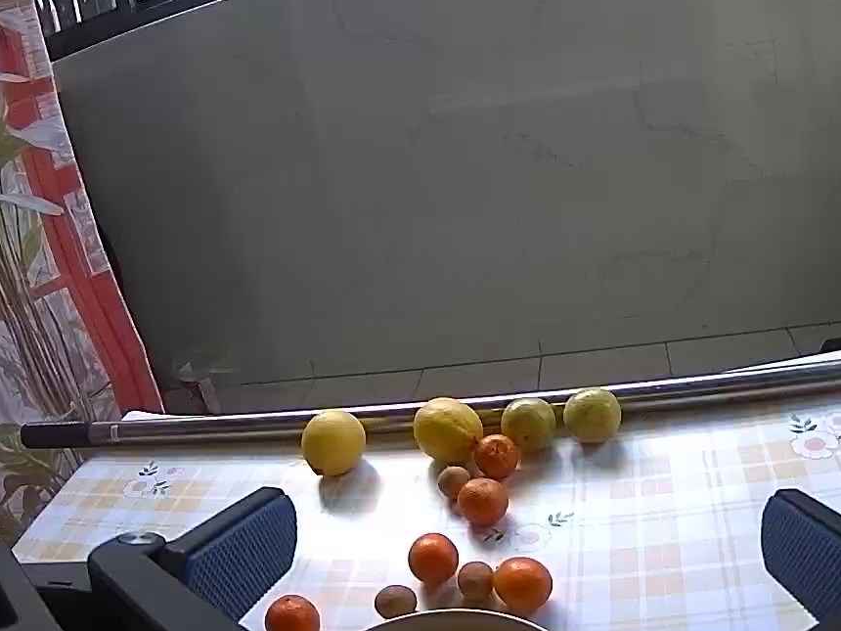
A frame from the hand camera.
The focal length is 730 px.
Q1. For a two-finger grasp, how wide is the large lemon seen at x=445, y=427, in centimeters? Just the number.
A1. 5.6

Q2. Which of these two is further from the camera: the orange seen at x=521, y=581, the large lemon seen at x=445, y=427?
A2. large lemon

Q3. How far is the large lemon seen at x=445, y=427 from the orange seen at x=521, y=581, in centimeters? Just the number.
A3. 18.1

